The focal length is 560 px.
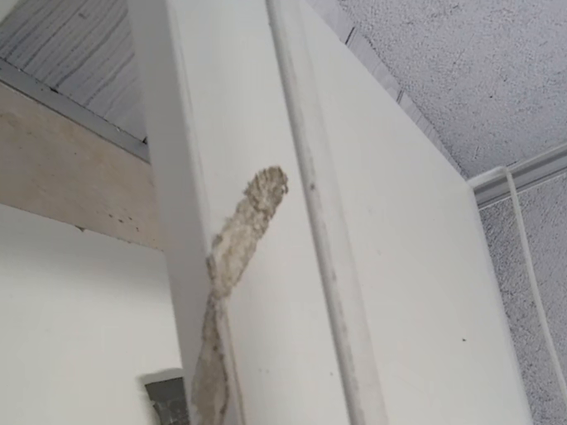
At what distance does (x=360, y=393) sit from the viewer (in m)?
0.10

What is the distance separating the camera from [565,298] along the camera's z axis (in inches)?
31.63

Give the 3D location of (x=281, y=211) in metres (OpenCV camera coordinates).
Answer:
(-0.001, 0.001, 0.132)

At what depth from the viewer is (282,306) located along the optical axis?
120 mm

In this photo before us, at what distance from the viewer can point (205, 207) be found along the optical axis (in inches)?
4.34

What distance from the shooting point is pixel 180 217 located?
0.11 meters

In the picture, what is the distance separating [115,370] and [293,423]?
0.660 feet

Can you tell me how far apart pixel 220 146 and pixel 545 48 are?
66.6 centimetres

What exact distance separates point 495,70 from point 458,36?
0.08m

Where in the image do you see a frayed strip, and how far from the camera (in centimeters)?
(211, 385), 10.0 centimeters

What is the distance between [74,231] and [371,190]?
6.72 inches

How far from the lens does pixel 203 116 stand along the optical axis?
4.73 inches

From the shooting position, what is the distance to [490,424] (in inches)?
9.87

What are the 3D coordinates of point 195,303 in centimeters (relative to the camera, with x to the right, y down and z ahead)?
(-1.7, 1.7, 10.5)

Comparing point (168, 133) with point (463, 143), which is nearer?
point (168, 133)

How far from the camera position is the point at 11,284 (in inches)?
10.09
